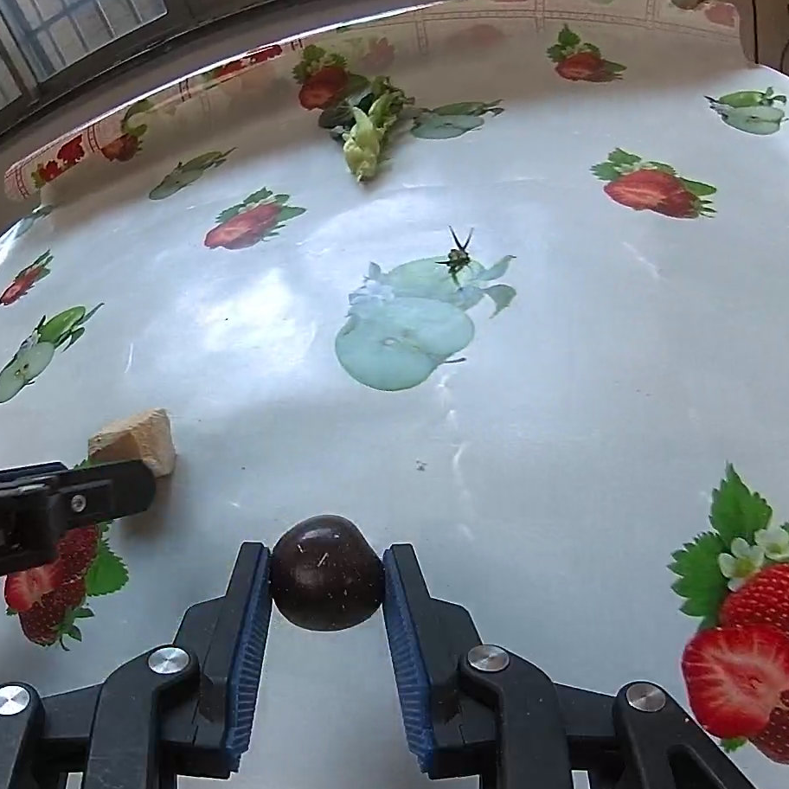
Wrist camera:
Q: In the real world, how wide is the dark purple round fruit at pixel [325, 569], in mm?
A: 24 millimeters.
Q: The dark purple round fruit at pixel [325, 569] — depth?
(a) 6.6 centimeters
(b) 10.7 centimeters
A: b
